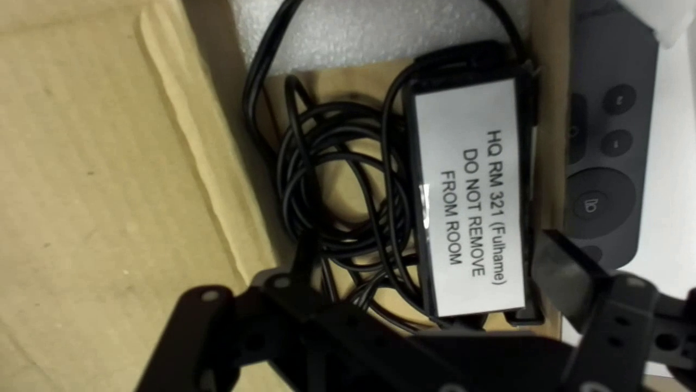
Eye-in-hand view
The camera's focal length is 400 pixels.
Q: What depth would a depth sensor at the camera report for the power pack near x=473, y=207 in mm? Just the number.
A: 163
Q: What depth would a depth sensor at the camera report for the surface at x=328, y=88 in mm? Just the number.
A: 176
Q: What depth would a depth sensor at the camera report for the surface at x=504, y=108 in mm? Just the number.
A: 146
Q: What depth would a depth sensor at the camera report for the surface at x=230, y=80 in mm? Just the number.
A: 159
Q: What depth would a depth sensor at the camera report for the surface at x=671, y=35 in mm? Just the number.
A: 153
Q: What depth would a depth sensor at the camera report for the surface at x=374, y=326 in mm? Just the number.
A: 89
